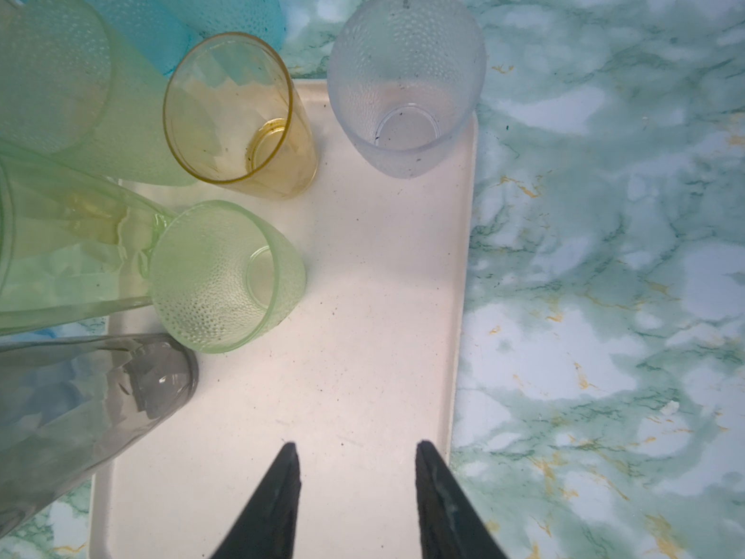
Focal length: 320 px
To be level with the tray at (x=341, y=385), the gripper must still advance 11 cm.
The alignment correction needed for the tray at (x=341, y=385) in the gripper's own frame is 1 cm left and 8 cm down.
